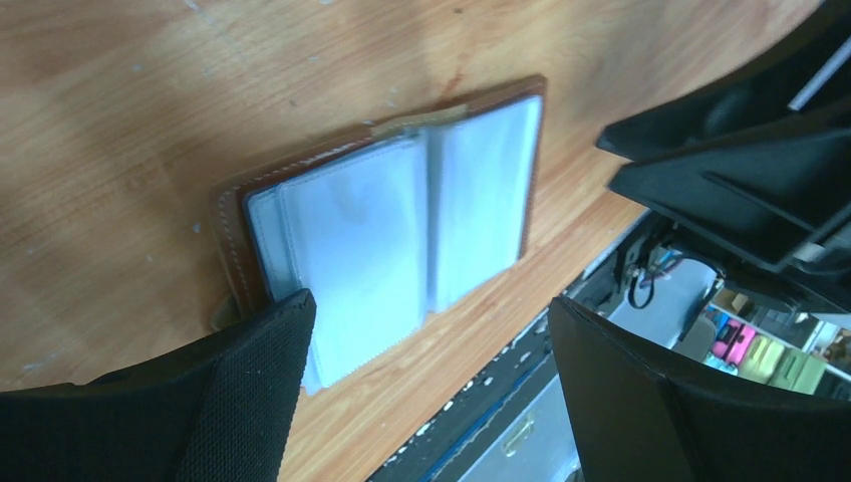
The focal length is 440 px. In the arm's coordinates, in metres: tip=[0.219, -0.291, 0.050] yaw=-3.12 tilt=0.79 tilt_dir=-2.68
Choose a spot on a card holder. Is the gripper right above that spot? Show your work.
Card holder: at (379, 221)
Where the gripper would land: (379, 261)
Error right in the picture: about 0.001 m
Error up in the picture: about 0.017 m
Picture right, in the arm's axes = (cos(yaw), sin(yaw)) = (cos(-3.12), sin(-3.12)) = (-1.000, -0.022)
Picture up, in the arm's axes = (-sin(yaw), cos(yaw)) = (0.022, -1.000)
Move = error right * picture right + error up * picture up = 0.001 * (-1.000, -0.022) + 0.017 * (0.022, -1.000) = (-0.001, -0.017) m
Goal = tip + move = (0.219, -0.291) + (-0.001, -0.017) = (0.218, -0.308) m
Length of the move = sqrt((-0.001)^2 + (-0.017)^2) = 0.017 m
Lined up (within 0.02 m)? 0.017 < 0.02, so yes
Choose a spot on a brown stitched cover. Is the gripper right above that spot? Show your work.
Brown stitched cover: at (240, 260)
Where the gripper would land: (379, 261)
Error right in the picture: about -0.048 m
Error up in the picture: about 0.019 m
Picture right, in the arm's axes = (cos(yaw), sin(yaw)) = (cos(-3.12), sin(-3.12)) = (-1.000, -0.022)
Picture up, in the arm's axes = (-sin(yaw), cos(yaw)) = (0.022, -1.000)
Move = error right * picture right + error up * picture up = -0.048 * (-1.000, -0.022) + 0.019 * (0.022, -1.000) = (0.048, -0.018) m
Goal = tip + move = (0.219, -0.291) + (0.048, -0.018) = (0.267, -0.309) m
Length of the move = sqrt(0.048^2 + (-0.018)^2) = 0.051 m
Lined up (within 0.02 m)? 0.051 >= 0.02, so no
